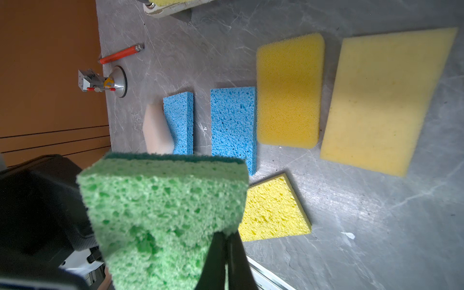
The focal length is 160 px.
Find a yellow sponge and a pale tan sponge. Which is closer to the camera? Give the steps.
Yellow sponge: at (289, 61), depth: about 17.8 cm
Pale tan sponge: at (390, 67), depth: about 14.0 cm
Comparison: 14.0 < 17.8
Closer: pale tan sponge
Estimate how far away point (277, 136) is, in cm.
20.0
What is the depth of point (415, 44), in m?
0.130
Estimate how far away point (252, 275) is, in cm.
6.1
